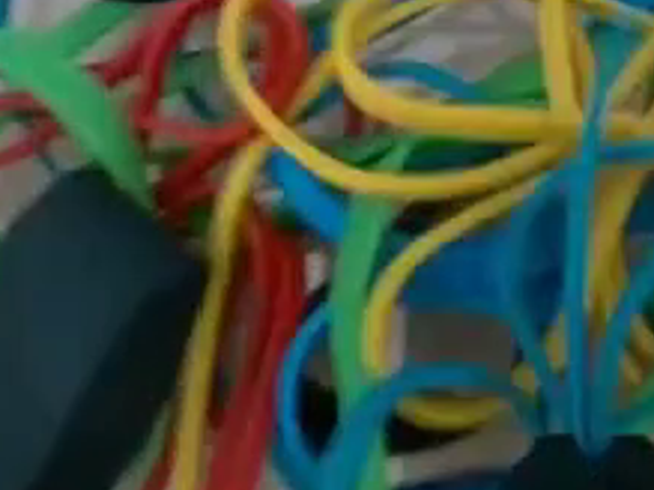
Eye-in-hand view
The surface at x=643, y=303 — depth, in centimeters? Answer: 11.1 centimeters
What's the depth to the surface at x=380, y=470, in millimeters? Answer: 115 millimeters
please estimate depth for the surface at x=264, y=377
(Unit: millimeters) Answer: 124 millimeters
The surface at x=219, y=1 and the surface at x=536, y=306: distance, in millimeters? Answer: 55 millimeters
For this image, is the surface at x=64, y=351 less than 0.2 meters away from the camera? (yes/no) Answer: yes
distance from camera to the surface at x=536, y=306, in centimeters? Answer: 11.3 centimeters
